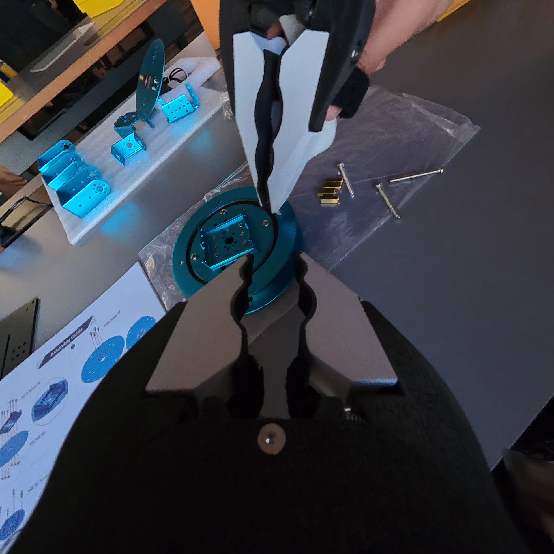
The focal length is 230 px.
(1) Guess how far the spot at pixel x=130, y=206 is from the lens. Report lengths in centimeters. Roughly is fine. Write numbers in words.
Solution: Thirty-two centimetres.
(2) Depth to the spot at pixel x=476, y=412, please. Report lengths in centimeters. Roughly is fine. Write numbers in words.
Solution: Twelve centimetres.
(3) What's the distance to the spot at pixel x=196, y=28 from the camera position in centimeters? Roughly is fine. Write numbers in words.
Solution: Two hundred twenty-six centimetres.
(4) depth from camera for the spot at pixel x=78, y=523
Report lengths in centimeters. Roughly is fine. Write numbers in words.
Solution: Four centimetres.
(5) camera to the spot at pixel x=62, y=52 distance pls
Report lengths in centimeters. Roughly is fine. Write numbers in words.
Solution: Ninety-nine centimetres.
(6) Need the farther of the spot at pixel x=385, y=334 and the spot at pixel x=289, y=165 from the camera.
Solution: The spot at pixel x=289, y=165.
